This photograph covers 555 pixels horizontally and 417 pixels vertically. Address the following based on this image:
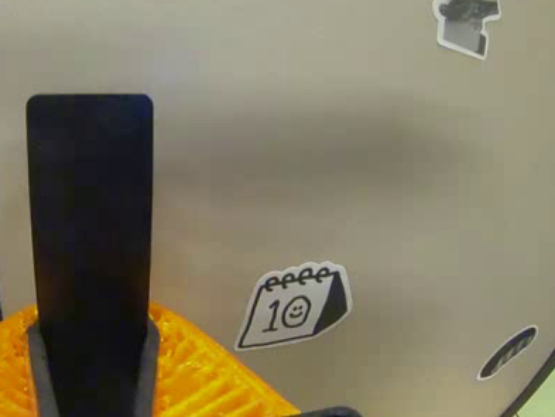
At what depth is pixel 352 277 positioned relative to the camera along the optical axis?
0.191 m

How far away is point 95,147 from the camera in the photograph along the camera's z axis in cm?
10.4

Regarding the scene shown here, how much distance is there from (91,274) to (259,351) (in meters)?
0.101

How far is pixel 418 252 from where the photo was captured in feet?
0.665

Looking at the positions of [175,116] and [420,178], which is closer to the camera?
[175,116]

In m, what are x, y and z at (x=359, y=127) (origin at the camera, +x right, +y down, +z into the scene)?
(0.032, -0.033, 0.170)

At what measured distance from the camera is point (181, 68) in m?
0.140

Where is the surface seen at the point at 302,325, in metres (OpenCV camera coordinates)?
(0.014, 0.057, 0.192)

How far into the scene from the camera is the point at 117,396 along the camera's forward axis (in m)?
0.130

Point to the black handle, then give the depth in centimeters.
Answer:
[89,262], 11.4 centimeters

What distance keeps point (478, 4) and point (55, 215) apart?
0.198 m

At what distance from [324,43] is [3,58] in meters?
0.113

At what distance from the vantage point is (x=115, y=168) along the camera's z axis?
0.353 ft

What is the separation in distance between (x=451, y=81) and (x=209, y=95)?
0.110 meters

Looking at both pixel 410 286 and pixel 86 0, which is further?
pixel 410 286

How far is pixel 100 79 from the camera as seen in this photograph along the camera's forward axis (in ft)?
0.428

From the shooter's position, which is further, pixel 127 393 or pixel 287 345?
pixel 287 345

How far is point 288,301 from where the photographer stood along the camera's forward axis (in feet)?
0.605
